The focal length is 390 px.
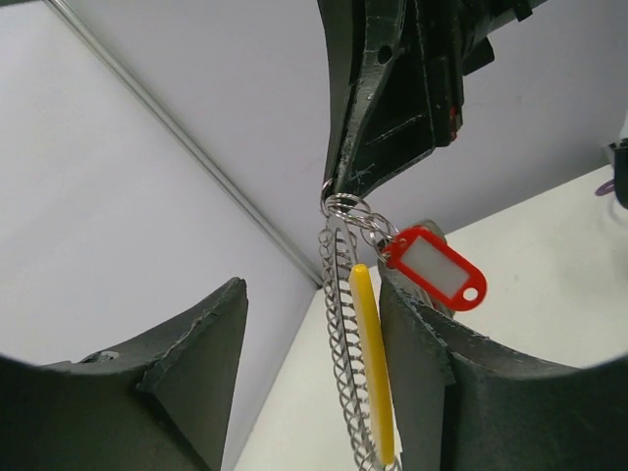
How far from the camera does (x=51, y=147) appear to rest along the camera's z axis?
2.420 ft

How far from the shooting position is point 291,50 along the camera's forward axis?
2.448 feet

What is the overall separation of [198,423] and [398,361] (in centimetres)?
5.9

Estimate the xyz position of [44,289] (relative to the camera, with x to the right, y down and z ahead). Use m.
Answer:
(-0.450, 0.084, 0.634)

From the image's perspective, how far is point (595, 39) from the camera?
0.590 m

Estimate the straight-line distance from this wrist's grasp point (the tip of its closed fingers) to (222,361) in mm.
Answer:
51

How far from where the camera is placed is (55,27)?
2.797 feet

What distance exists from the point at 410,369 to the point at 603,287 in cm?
49.8

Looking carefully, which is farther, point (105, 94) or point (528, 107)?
point (105, 94)

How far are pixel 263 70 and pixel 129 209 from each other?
1.321 feet

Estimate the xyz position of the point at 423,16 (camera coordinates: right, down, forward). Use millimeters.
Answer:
(56, -115, 196)

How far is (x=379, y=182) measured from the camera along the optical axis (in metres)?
0.214

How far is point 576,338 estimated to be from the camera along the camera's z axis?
447 mm

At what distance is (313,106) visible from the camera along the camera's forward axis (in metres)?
0.802

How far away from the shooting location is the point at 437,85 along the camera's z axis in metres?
0.211

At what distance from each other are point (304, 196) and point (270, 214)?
12.8 centimetres

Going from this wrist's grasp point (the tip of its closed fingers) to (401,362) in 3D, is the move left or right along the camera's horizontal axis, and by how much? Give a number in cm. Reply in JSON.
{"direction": "right", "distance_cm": 2.5}

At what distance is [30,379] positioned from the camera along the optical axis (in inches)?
1.63

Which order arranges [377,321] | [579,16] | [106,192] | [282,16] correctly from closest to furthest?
[377,321]
[579,16]
[282,16]
[106,192]

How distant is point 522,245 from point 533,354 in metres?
0.218

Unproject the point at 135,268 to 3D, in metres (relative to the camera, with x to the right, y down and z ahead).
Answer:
(-0.354, 0.057, 0.758)

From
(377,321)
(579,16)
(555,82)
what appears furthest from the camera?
(555,82)

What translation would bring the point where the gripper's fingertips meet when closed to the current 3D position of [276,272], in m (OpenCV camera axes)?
(-0.102, 0.069, 0.873)

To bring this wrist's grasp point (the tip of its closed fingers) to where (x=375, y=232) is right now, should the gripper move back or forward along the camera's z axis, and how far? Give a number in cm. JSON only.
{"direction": "forward", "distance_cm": 3.4}

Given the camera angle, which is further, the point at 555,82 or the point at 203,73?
the point at 203,73

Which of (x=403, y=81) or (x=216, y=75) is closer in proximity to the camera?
(x=403, y=81)

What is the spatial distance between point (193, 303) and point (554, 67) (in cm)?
79.9
